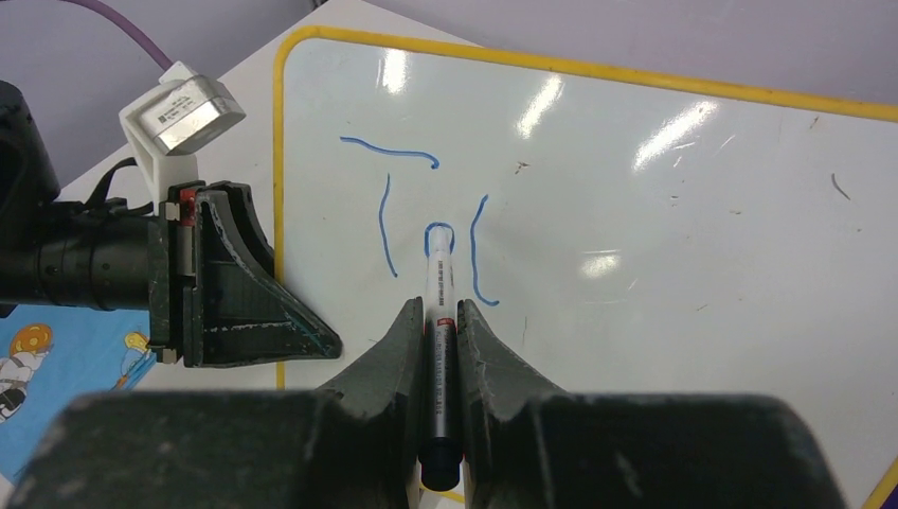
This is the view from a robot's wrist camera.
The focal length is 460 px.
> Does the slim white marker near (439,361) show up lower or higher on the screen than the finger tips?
Lower.
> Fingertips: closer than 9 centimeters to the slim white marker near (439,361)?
Yes.
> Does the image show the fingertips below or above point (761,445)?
Above.
